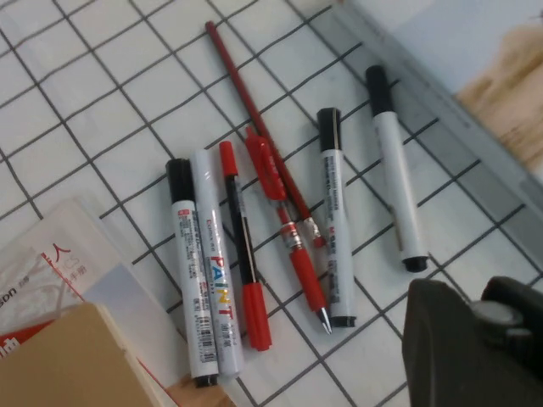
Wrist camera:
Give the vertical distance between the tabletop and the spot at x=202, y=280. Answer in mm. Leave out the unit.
16

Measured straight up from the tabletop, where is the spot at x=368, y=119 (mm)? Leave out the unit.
0

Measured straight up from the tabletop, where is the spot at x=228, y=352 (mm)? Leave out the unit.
15

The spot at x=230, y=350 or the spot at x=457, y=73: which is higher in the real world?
spot at x=457, y=73

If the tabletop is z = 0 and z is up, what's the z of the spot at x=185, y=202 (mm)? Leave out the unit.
16

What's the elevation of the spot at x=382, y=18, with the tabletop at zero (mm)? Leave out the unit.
35

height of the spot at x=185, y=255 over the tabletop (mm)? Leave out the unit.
16

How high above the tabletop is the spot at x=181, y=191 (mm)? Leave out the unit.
15

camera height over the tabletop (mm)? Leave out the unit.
326

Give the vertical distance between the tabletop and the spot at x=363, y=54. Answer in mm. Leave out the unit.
0

